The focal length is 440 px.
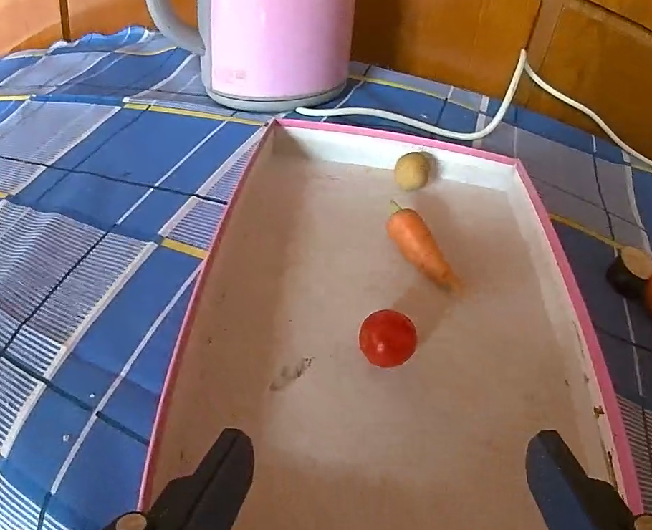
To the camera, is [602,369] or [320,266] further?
[320,266]

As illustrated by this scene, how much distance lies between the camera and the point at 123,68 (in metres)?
0.481

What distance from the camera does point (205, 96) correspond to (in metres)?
0.405

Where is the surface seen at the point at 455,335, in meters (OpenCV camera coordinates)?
(0.065, 0.035, 0.214)

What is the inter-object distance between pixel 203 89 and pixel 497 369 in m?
0.383

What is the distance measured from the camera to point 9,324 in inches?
7.81

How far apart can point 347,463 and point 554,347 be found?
131 mm

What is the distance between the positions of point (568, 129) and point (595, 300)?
0.878ft

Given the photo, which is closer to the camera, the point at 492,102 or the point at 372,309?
the point at 372,309

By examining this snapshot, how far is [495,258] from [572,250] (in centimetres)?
8.1

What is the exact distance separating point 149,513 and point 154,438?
6.8 cm

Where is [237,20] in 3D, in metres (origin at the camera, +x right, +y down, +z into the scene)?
(-0.080, -0.207, 0.327)

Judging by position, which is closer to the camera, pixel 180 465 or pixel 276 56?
pixel 180 465

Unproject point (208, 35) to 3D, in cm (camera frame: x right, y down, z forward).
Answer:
(-11.0, -20.5, 34.6)

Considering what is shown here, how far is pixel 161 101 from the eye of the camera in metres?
0.398

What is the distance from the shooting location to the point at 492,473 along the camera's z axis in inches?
6.33

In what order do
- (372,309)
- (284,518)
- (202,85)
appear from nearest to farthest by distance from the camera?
1. (284,518)
2. (372,309)
3. (202,85)

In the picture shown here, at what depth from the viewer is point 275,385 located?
0.186 m

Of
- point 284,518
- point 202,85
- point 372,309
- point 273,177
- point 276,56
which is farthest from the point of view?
point 202,85

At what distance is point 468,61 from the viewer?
469 mm

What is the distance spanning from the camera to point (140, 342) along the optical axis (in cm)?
19.9

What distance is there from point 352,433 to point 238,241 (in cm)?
12.1

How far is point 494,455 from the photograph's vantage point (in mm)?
166
